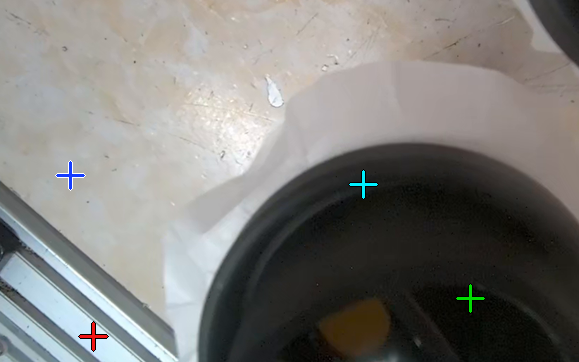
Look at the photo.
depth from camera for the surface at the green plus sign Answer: 0.080 m
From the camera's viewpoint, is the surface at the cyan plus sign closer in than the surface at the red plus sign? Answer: Yes
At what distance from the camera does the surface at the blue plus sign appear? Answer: 0.328 m
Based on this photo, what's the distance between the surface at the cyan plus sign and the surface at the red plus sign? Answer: 0.314 m
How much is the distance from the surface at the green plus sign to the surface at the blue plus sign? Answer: 0.294 m
